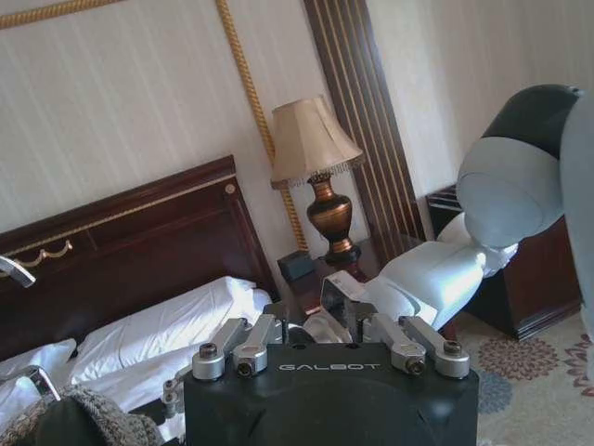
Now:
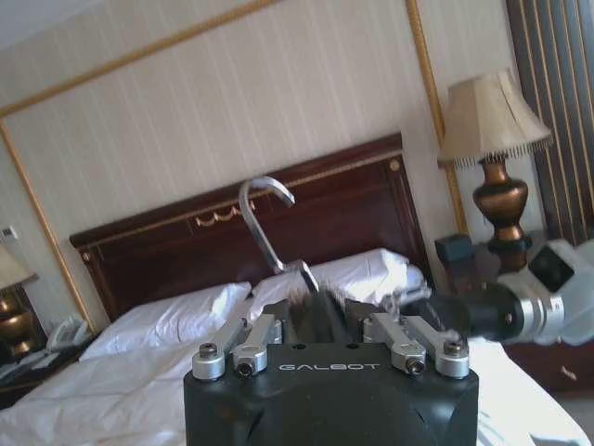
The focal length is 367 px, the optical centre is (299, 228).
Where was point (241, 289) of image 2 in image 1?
[62, 349]
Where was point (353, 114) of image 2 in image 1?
[181, 138]
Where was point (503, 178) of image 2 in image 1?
[330, 195]
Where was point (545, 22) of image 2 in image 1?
[346, 59]
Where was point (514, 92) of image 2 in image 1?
[329, 116]
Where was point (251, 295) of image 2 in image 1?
[75, 354]
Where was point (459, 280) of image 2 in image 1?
[303, 296]
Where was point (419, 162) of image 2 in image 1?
[255, 184]
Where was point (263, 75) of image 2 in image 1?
[68, 93]
